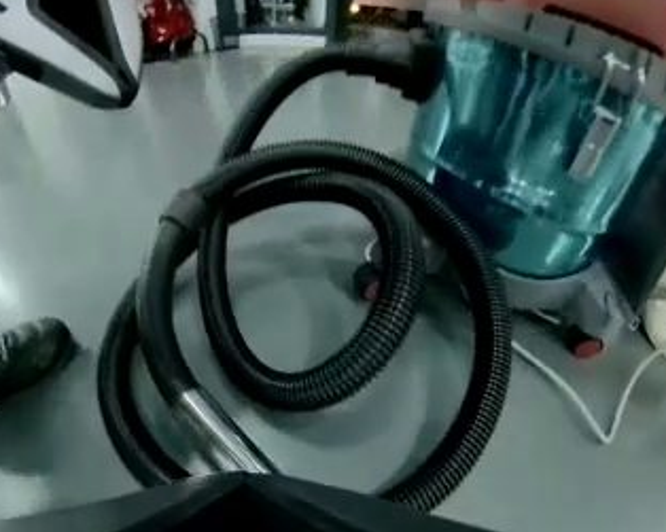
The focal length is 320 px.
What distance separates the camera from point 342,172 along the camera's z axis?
39.5 cm

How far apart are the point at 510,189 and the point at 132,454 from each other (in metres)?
0.481

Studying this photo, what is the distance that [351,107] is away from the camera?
1.163 meters

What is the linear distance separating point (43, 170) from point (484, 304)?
1.086 meters

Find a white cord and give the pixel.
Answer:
(614, 431)

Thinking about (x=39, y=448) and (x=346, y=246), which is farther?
(x=346, y=246)

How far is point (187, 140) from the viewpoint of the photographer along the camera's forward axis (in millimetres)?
825

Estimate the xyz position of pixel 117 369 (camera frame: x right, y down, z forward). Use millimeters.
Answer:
(-236, 112, 291)

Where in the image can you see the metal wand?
(204,424)

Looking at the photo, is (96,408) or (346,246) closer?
(96,408)

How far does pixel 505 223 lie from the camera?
0.368 m

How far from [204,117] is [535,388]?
111.1 centimetres

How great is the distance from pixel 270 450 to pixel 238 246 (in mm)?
331

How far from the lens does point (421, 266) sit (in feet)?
1.022

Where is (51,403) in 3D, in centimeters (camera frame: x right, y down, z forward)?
(-33.4, 16.1, 26.9)

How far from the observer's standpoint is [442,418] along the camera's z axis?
0.354 m

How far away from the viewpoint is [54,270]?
0.424m

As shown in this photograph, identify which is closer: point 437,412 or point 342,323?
point 437,412

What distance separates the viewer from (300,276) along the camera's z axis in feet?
1.596
